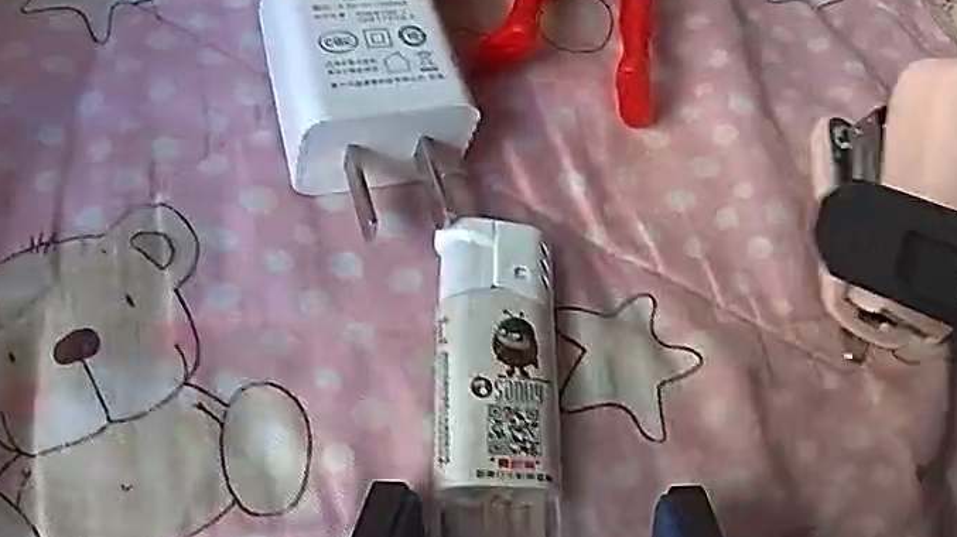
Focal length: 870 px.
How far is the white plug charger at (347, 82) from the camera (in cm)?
14.7
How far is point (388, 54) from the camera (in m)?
0.139
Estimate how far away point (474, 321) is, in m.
0.135
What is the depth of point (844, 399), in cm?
16.0
